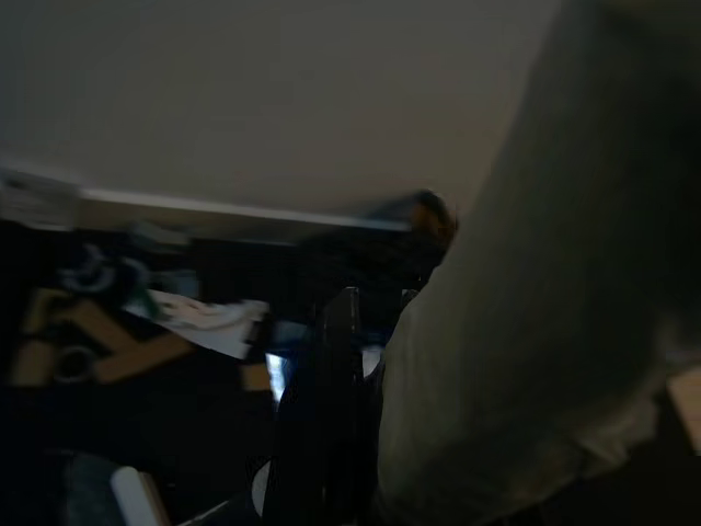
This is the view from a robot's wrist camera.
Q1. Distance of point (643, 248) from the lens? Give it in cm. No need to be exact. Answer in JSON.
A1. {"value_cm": 4}

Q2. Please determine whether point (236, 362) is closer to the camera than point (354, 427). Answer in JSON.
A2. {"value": false}

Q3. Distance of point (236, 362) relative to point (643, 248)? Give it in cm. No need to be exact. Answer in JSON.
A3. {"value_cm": 63}

